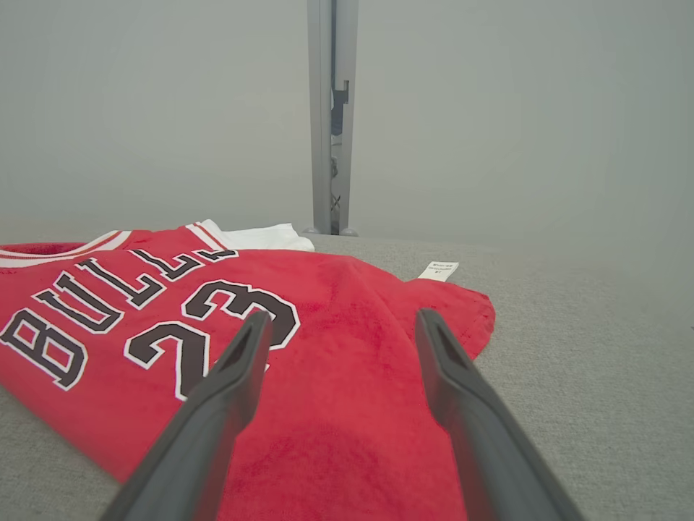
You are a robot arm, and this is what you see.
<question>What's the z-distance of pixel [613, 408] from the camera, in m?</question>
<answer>The camera is 0.21 metres from pixel [613, 408].</answer>
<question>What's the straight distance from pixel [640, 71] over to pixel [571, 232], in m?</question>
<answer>Approximately 0.27 metres.</answer>
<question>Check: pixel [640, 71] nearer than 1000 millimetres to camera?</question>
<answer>Yes.</answer>
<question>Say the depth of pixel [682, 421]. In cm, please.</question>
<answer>Pixel [682, 421] sits about 21 centimetres away.</answer>
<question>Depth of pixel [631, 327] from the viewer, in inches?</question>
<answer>It's roughly 11 inches from the lens.</answer>
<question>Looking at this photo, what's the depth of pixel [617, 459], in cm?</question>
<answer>It's roughly 18 centimetres from the lens.</answer>
